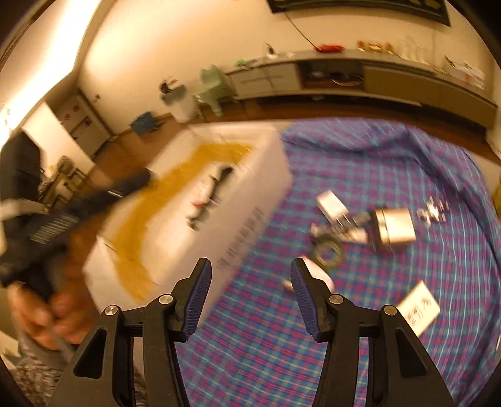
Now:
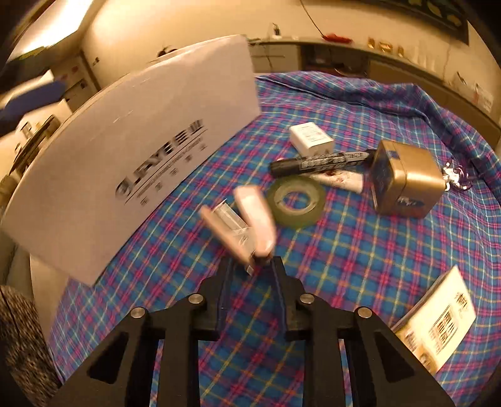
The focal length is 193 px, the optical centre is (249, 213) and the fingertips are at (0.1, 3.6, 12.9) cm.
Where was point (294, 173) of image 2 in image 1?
[325, 237]
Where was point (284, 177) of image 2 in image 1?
[319, 240]
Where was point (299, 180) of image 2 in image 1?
[328, 241]
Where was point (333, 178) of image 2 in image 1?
[348, 237]
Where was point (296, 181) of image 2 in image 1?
[326, 242]
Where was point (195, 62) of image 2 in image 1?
[255, 172]
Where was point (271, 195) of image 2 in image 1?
[313, 254]
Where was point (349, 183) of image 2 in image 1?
[358, 240]
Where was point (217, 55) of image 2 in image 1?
[265, 160]
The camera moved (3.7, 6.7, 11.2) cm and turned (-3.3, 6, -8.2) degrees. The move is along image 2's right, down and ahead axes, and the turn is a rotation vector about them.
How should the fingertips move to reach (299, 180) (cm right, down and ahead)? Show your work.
Same point in image 1: (328, 241)
Lens distortion: too large to triangulate
Depth ~ 15.9 cm
Right of the camera = (x - centre x) * depth / focal length = (299 - 249) * 15.9 / 193 = 4.1 cm
Down from the camera = (y - centre y) * depth / focal length = (180 - 213) * 15.9 / 193 = -2.7 cm
Offset = (right, down, depth) - fingertips = (4.1, -2.7, 15.9) - (0.1, 3.6, 12.9) = (4.0, -6.3, 3.0) cm
Between the fingers? no
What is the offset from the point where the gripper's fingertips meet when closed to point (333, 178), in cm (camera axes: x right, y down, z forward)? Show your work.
Same point in image 1: (348, 237)
Lens distortion: too large to triangulate
Depth ~ 15.3 cm
Right of the camera ~ 7.2 cm
Down from the camera ~ -3.0 cm
Offset = (right, down, depth) - fingertips = (7.2, -3.0, 15.3) - (0.1, 3.6, 12.9) = (7.1, -6.6, 2.4) cm
Between the fingers? no
